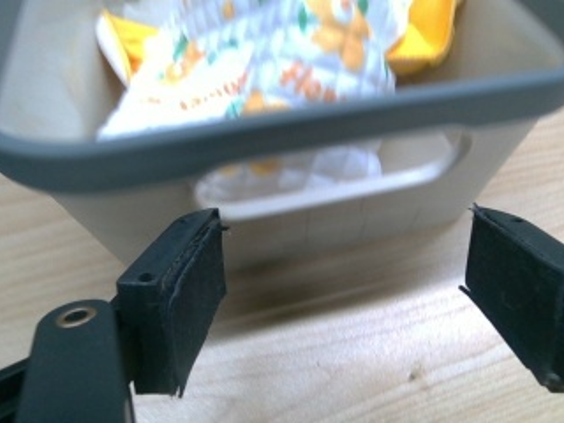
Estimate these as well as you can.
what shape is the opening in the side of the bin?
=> long slot with rounded ends
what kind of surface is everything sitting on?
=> It's a light wood-grain surface.
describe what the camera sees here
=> Two black gripper fingers are in front of a pale plastic bin with a grey rim, which holds a white patterned plastic wrapper and some yellow-orange items on a wooden surface.
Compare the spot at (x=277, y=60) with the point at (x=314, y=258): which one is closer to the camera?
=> The spot at (x=277, y=60)
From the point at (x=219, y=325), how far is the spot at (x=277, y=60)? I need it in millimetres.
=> Roughly 104 mm
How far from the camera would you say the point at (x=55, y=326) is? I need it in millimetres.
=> Roughly 64 mm
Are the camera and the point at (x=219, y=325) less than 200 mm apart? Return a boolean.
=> True
